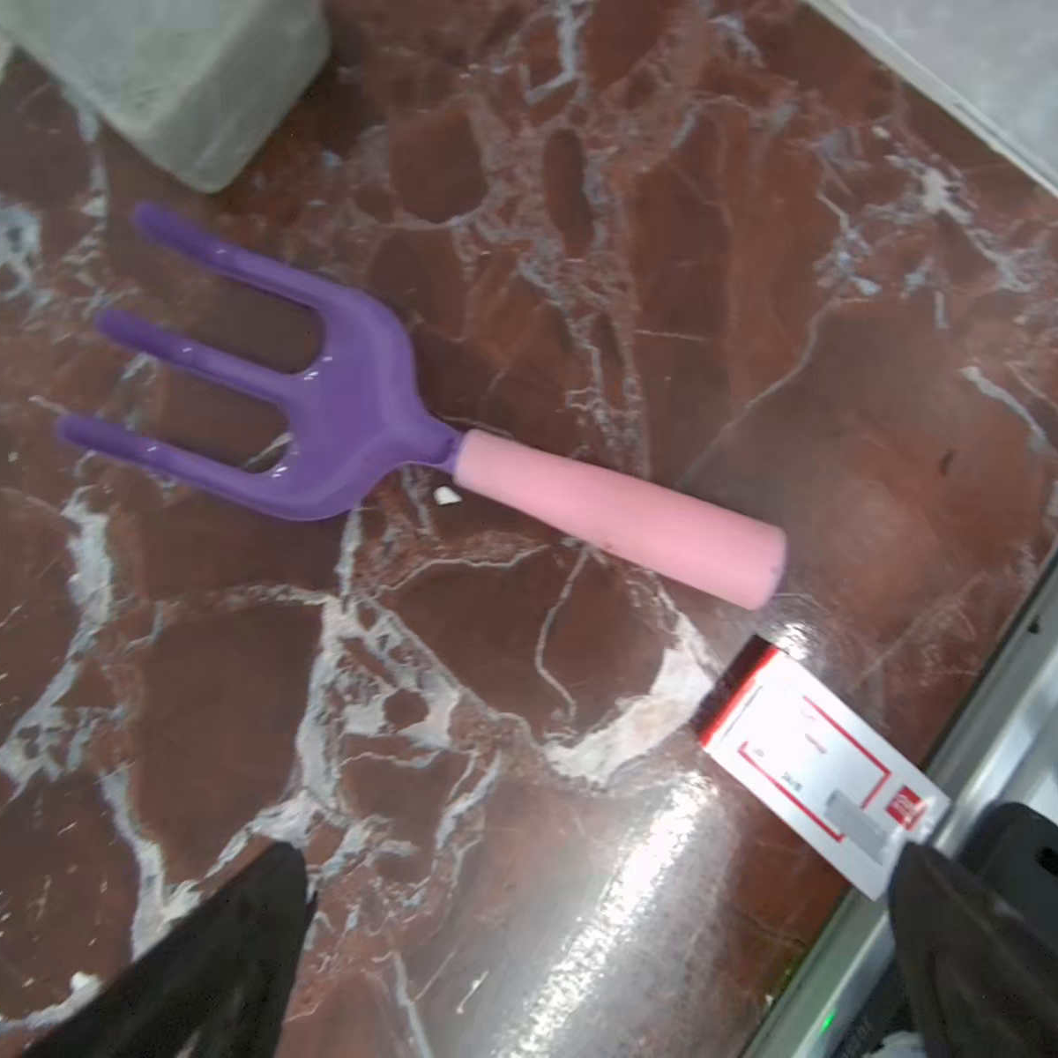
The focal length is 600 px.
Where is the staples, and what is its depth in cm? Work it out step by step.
Pixel: (823, 765)
Opposite edges: (774, 813), (860, 717)
Apparent size = sqrt((860 - 774)**2 + (813 - 717)**2) = 129 px
Real size ~ 3.9 cm
Depth = focal length * real size / apparent size = 600 * 3.9 / 129 = 18.1 cm
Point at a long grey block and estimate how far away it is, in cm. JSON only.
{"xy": [181, 73], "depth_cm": 16.0}
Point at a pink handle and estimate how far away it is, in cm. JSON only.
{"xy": [622, 519], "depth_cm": 17.6}
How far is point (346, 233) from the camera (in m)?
0.195
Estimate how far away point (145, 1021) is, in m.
0.062
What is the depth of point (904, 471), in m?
0.201
